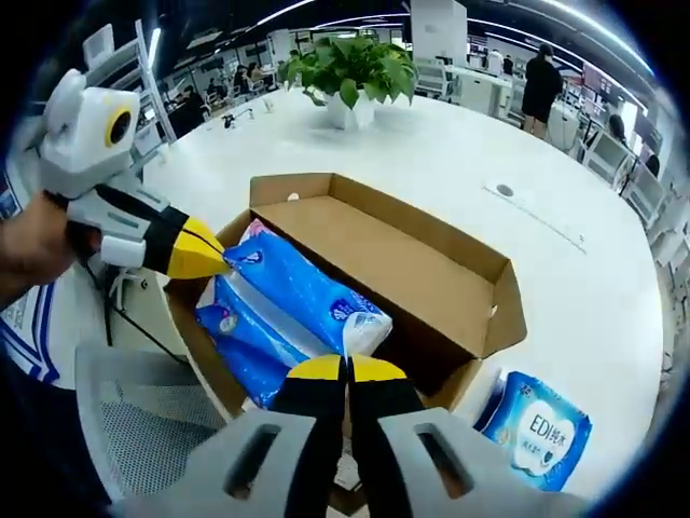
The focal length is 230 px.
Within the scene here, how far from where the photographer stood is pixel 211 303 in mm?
152

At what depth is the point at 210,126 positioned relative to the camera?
39.45 inches

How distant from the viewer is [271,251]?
0.150 m

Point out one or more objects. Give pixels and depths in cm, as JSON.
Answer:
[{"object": "pack", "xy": [286, 314], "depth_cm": 13.2}, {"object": "box", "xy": [491, 324], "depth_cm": 16.9}]

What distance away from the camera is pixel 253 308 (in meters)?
0.139

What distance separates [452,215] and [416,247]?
124mm

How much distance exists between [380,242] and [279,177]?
0.158 meters

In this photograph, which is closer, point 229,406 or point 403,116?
point 229,406

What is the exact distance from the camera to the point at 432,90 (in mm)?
2366

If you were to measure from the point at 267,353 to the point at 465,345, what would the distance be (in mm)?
137

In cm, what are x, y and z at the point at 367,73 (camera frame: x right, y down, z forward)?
(5.3, -45.3, 43.3)

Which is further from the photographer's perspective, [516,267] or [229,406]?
[516,267]

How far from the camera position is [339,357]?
0.103 meters

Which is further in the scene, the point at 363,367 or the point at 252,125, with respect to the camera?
the point at 252,125

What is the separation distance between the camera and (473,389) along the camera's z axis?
0.187 meters

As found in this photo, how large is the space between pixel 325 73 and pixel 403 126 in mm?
285

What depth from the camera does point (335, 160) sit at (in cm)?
48.9

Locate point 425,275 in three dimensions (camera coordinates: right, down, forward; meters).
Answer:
(0.081, 0.021, 0.222)
